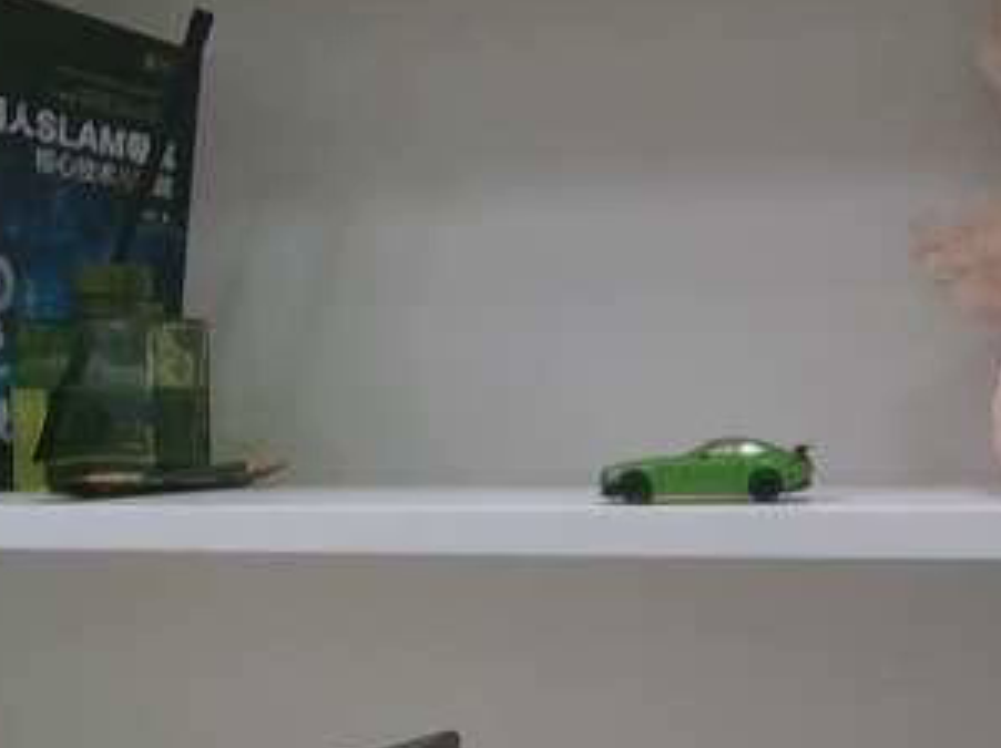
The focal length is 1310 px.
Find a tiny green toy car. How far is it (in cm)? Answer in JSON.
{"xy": [729, 470], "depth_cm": 49.4}
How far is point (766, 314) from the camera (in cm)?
70.9
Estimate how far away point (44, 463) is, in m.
0.678
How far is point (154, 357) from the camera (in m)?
0.657
